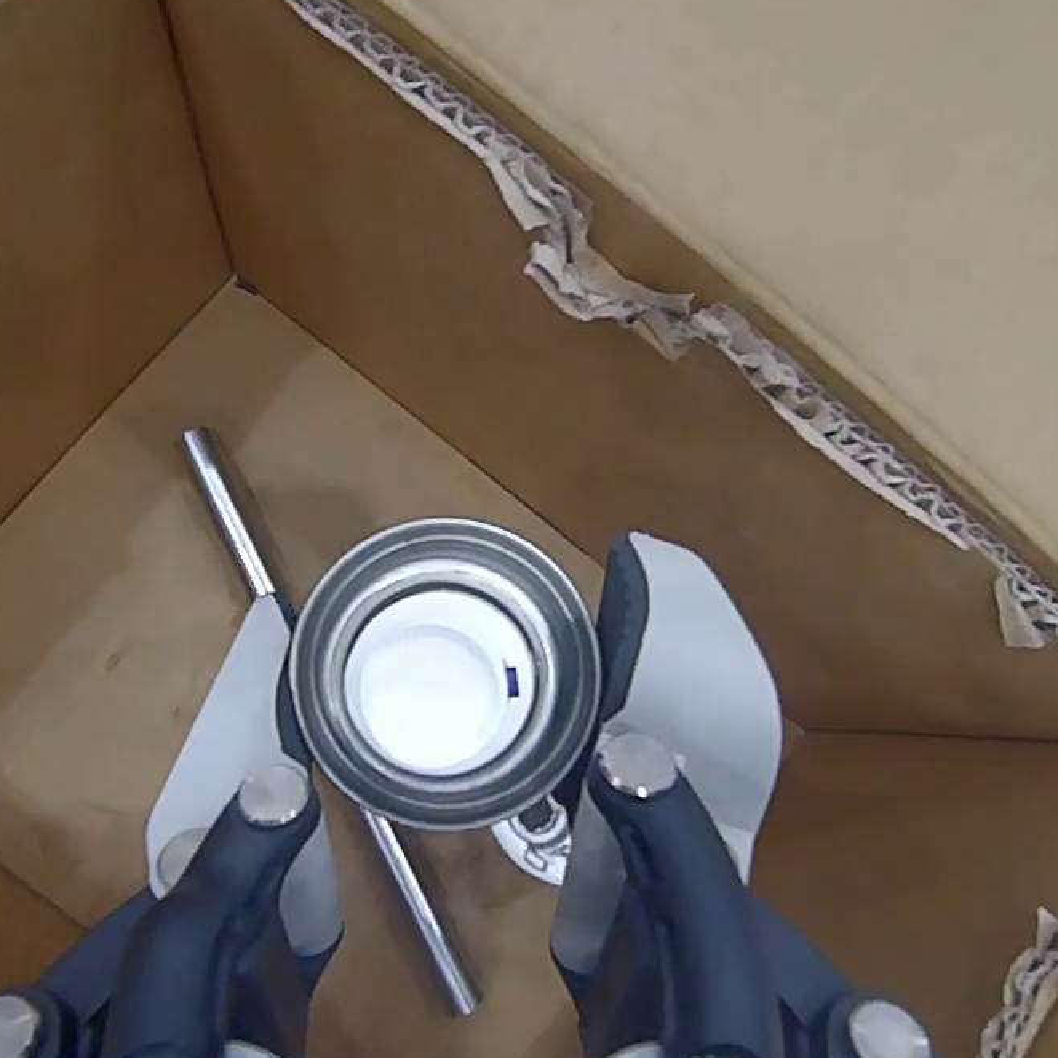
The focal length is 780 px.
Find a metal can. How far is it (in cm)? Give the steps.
Pixel: (446, 656)
Edge pixels: (444, 518), (444, 830)
Apparent size = 830 - 518 = 312 px
Physical size ≈ 4.5 cm
Depth = focal length × physical size / apparent size = 780 × 4.5 / 312 = 11.2 cm
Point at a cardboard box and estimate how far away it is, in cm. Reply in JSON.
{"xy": [780, 146], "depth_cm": 15.6}
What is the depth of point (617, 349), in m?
0.18
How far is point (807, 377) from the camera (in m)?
0.16
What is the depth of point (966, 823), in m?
0.21
